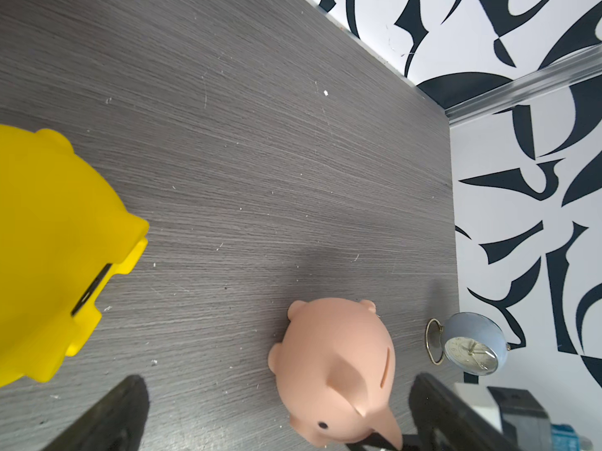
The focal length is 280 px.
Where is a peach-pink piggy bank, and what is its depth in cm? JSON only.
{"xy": [334, 359], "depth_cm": 22.0}
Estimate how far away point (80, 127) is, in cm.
20.4
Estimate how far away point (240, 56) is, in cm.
29.9
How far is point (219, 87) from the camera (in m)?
0.279
